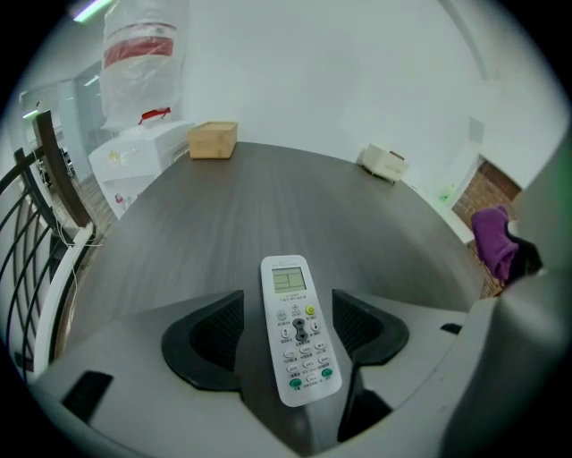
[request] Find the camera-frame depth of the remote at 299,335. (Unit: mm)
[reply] Somewhere near 90 millimetres.
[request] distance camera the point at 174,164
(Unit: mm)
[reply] Around 281 millimetres.
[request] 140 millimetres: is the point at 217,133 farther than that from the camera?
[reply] yes
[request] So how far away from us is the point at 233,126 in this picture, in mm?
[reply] Approximately 348 millimetres.
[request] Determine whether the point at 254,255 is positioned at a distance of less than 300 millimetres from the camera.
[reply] yes
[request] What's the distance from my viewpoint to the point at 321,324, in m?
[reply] Maybe 0.100 metres.
